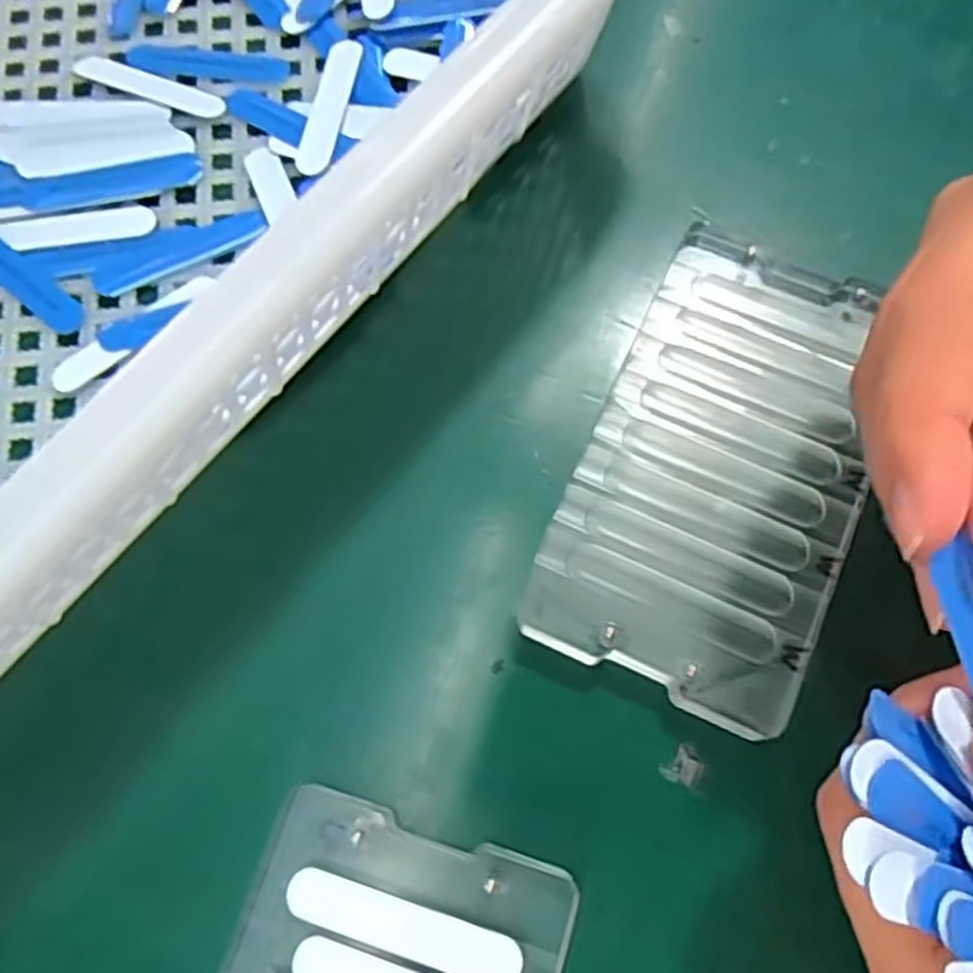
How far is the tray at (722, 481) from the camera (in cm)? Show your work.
Edge pixels: (859, 281), (702, 721)
Real span ≈ 12.0 cm
Span in the image = √((859 − 702)² + (721 − 281)²) = 467 px
Focal length ≈ 840 px
Depth = focal length × real span / span in the image = 840 × 12.0 / 467 = 21.6 cm
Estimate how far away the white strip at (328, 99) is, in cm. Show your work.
Edge pixels: (352, 40), (306, 176)
Real span ≈ 4.3 cm
Span in the image = √((352 − 306)² + (176 − 40)²) = 144 px
Depth = focal length × real span / span in the image = 840 × 4.3 / 144 = 25.1 cm
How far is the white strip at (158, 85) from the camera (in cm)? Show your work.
Edge pixels: (75, 62), (225, 112)
Real span ≈ 4.8 cm
Span in the image = √((225 − 75)² + (112 − 62)²) = 158 px
Depth = focal length × real span / span in the image = 840 × 4.8 / 158 = 25.5 cm
